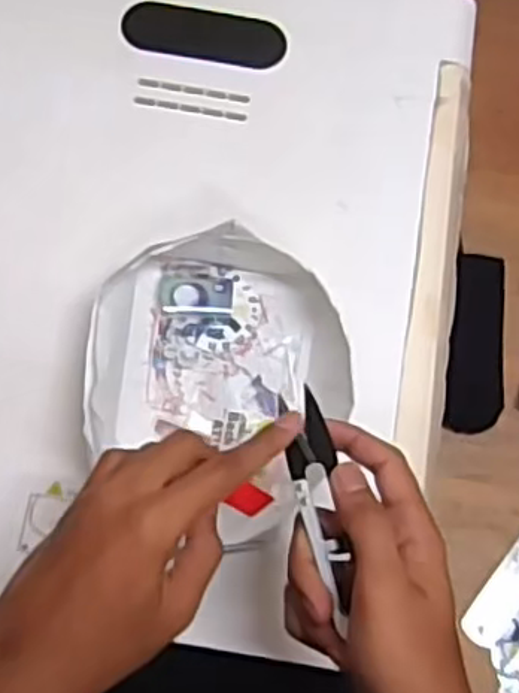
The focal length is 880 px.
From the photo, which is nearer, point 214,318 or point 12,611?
point 12,611

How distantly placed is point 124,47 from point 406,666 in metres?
0.468

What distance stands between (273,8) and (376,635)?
0.469 metres

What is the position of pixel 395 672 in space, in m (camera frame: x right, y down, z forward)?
(0.057, 0.138, 0.382)

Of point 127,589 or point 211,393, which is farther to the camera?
point 211,393

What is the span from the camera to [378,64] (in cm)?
65.2

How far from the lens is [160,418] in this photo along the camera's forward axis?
0.565 meters

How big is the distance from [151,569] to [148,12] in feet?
1.439

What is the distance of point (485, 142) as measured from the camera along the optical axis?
83.7 centimetres

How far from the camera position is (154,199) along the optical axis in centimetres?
60.8

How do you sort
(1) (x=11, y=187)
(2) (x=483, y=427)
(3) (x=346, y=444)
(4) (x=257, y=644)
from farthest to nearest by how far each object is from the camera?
(2) (x=483, y=427) → (1) (x=11, y=187) → (4) (x=257, y=644) → (3) (x=346, y=444)

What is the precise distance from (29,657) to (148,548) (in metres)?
0.067

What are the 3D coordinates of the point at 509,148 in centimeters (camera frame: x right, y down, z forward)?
(23.6, -18.8, 84.5)

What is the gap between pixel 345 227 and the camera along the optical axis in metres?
0.621

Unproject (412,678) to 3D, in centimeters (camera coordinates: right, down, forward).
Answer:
(6.4, 14.0, 38.1)

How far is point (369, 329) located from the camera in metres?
0.602

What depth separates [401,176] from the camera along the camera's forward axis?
62.9cm

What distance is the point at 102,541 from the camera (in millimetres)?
386

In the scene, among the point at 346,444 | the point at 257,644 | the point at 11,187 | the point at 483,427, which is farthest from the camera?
the point at 483,427

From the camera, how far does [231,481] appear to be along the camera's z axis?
414mm

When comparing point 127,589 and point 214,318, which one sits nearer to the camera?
point 127,589

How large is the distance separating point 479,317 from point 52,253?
0.390 meters

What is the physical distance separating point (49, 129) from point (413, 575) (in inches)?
15.71
